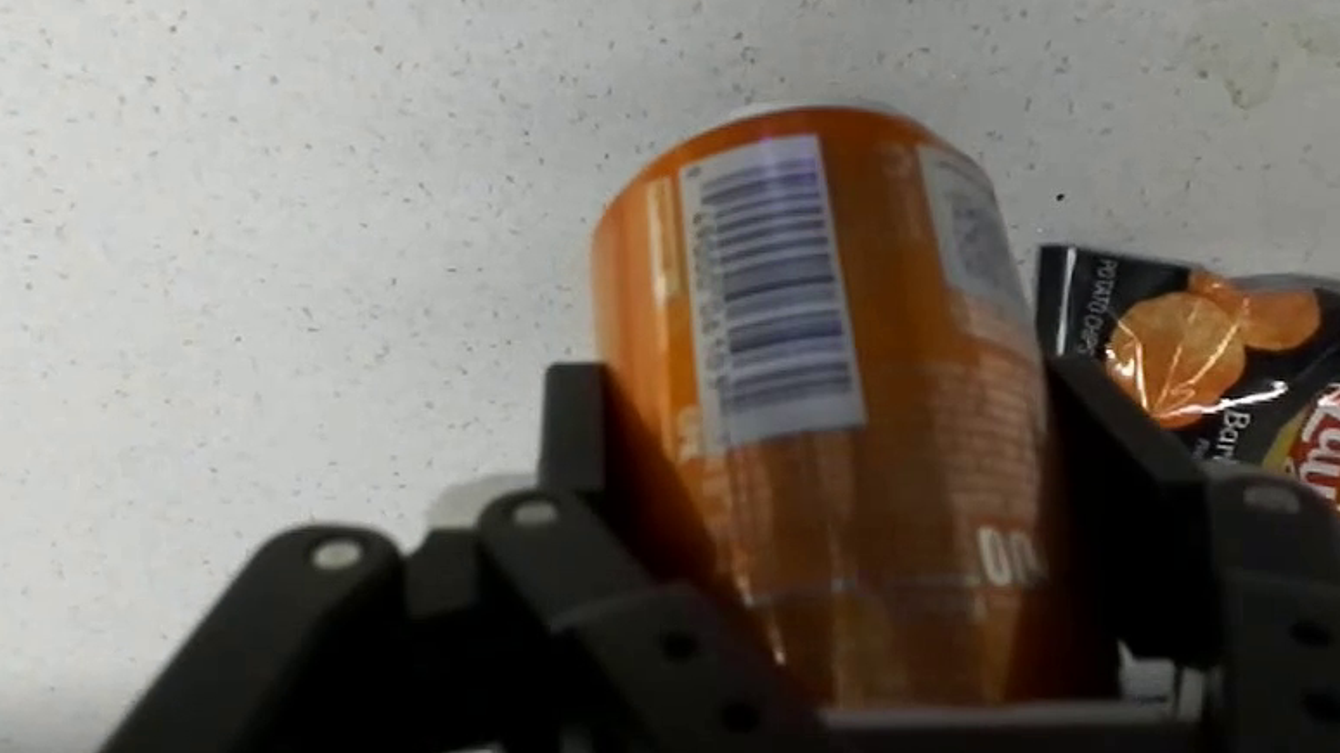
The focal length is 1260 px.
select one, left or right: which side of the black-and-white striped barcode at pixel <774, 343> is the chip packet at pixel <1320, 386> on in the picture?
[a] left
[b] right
b
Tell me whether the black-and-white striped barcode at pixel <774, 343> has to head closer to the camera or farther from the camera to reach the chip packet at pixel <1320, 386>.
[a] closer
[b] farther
b
